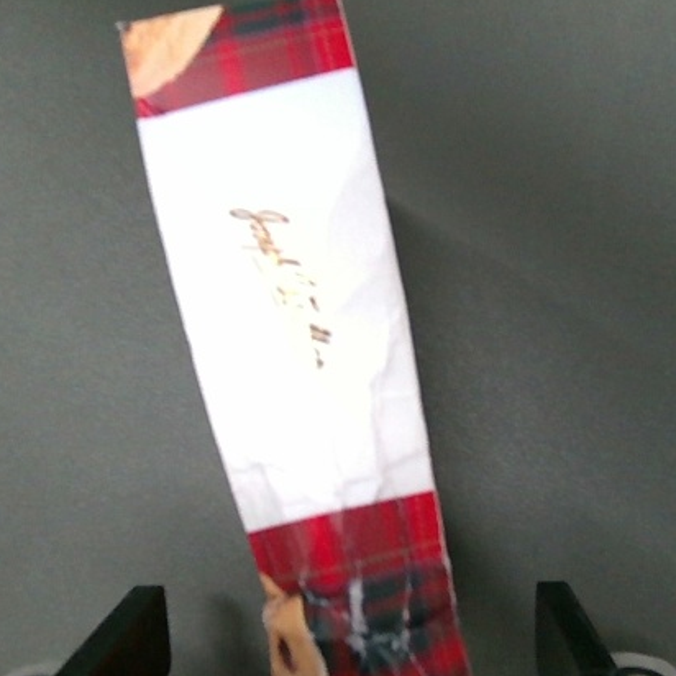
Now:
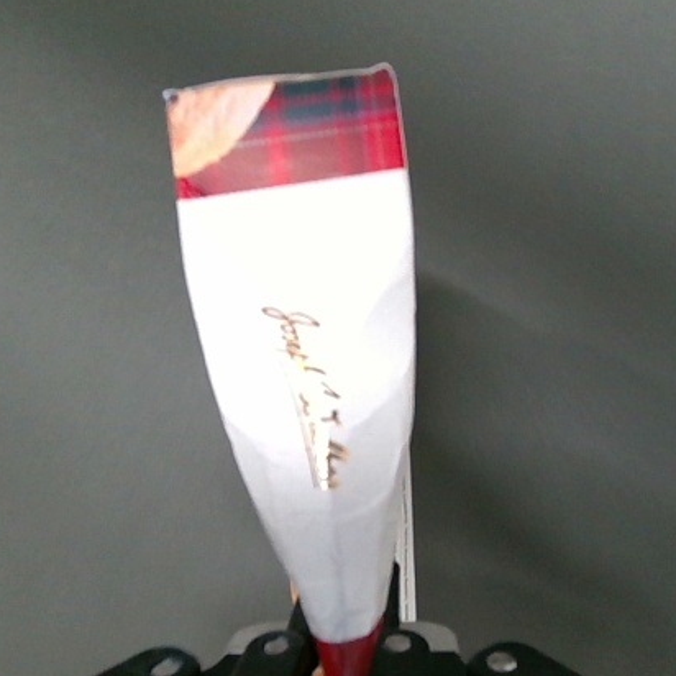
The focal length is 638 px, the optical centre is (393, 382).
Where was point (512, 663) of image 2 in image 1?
on the gripper
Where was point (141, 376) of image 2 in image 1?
[47, 364]
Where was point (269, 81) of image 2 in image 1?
moved
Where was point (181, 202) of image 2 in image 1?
moved
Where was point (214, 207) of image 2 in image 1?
moved
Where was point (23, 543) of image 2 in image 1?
out of view
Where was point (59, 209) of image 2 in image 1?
out of view
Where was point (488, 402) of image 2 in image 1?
[497, 445]
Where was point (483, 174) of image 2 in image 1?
[516, 159]
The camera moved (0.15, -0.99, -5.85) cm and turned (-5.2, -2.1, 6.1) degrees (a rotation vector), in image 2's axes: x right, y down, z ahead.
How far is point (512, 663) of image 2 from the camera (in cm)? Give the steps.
Same point in image 1: it moves with the camera, so can't triangulate
Estimated depth ≈ 10.6 cm
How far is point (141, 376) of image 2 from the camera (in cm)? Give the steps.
Same point in image 1: (47, 364)
Lens distortion: small
With the camera's turn undone = (47, 364) rotated by (5.2, 2.1, -6.1) degrees = (72, 342)
Disparity in x = 72 − 141 = -69 px
Pixels from centre = 72 − 393 = -321 px
Depth = (focal length × move right − pixels from centre × move ahead) / disparity = (638 × 0.15 − (-321) × (-5.85)) / (-69) = (95.7 − 1877.85) / (-69) = -1782.15 / (-69) = 25.8 cm
